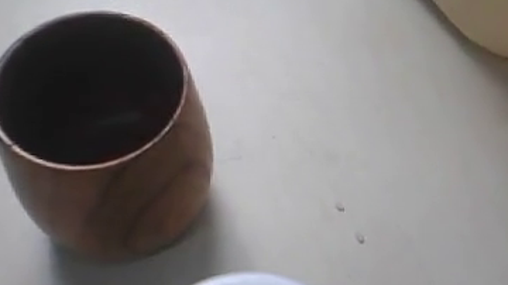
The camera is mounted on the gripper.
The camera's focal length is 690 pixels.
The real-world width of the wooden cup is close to 6.7 cm.
